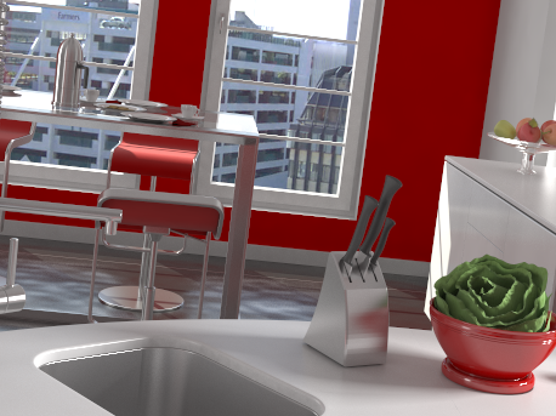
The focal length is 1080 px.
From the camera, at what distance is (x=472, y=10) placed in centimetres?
626

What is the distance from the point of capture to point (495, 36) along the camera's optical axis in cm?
630

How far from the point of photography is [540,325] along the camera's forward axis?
1754 mm

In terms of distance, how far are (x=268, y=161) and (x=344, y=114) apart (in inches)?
21.1

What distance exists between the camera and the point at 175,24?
6.19 metres

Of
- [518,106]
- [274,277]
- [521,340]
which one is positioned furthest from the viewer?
[274,277]

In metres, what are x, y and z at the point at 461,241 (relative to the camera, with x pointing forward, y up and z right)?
(4.72, -0.15, 0.81)

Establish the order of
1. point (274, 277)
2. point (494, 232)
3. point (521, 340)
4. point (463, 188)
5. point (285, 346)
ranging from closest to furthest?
point (521, 340), point (285, 346), point (494, 232), point (463, 188), point (274, 277)

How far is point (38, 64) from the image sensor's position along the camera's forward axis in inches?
249

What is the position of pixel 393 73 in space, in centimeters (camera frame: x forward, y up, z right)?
(631, 80, 69)

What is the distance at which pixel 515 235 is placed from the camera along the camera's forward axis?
3934mm

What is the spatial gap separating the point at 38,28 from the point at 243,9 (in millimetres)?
1200

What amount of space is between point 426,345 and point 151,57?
4.60 m

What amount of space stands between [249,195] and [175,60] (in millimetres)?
2381

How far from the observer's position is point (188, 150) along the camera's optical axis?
5322 mm

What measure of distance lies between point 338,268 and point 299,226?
4611mm

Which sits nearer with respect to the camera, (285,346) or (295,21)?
(285,346)

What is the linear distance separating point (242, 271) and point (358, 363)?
7.47ft

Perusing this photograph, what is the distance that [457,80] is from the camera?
6332 millimetres

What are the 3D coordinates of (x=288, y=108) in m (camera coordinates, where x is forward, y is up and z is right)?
(6.44, 0.60, 0.06)

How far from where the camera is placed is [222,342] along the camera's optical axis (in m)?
1.88

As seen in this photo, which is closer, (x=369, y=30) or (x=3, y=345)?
(x=3, y=345)
